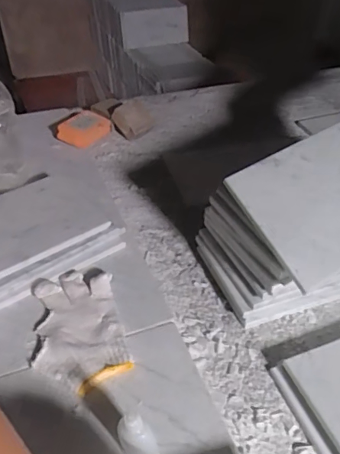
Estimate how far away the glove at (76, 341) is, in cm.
55.8
